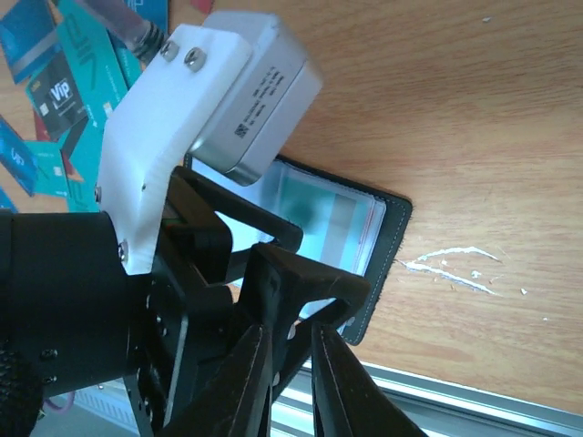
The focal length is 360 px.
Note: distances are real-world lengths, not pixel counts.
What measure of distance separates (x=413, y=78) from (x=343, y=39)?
4.1 centimetres

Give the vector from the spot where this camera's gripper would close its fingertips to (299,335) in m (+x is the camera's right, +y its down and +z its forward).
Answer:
(0.004, 0.016, 0.053)

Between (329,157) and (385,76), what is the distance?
0.171 ft

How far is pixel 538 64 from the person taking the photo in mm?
150

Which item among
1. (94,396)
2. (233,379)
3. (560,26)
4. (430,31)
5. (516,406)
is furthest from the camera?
(94,396)

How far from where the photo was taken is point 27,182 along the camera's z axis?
372mm

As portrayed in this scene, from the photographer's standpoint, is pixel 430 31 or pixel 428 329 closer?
pixel 430 31

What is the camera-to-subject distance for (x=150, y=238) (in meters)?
0.099

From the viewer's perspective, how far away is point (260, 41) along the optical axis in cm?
9.2

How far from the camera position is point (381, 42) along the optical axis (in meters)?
0.176

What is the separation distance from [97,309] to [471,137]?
17.0 cm

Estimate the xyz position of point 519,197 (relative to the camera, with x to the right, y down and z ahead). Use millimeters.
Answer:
(109, -9, 167)

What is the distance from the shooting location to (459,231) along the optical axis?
18.4cm

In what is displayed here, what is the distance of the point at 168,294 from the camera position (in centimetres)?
9.6

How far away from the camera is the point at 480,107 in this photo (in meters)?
0.164

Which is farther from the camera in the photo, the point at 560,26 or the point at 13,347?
the point at 560,26

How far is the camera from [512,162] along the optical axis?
16.5 centimetres

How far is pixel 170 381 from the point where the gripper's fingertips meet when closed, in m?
0.034

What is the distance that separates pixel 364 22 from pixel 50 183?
13.03 inches

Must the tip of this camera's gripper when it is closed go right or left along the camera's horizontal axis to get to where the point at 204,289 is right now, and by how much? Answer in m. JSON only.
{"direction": "left", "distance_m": 0.022}

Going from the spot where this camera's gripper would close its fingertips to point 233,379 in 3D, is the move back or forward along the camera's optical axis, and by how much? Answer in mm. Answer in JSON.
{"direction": "back", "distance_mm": 31}

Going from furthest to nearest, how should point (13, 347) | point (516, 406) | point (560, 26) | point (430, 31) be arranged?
point (516, 406) → point (430, 31) → point (560, 26) → point (13, 347)

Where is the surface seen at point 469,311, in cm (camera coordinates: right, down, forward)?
(9.9, 5.2, 19.4)

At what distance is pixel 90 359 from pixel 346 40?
178 millimetres

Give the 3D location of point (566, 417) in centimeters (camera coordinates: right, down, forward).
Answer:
(14.6, 10.6, 18.7)

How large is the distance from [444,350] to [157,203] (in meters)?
0.187

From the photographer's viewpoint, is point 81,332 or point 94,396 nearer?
point 81,332
